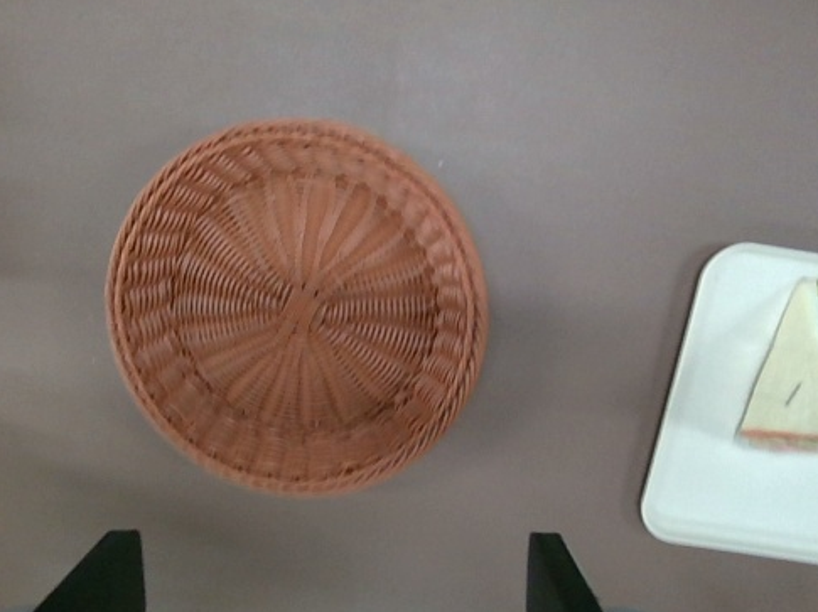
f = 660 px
[INFO] fingers to the basket at (301, 316) forward along the gripper's axis: 386 mm
[INFO] the basket at (301, 316) up/down from approach axis (gripper frame): 2 mm up
[INFO] the basket at (301, 316) L/R of the jaws: left
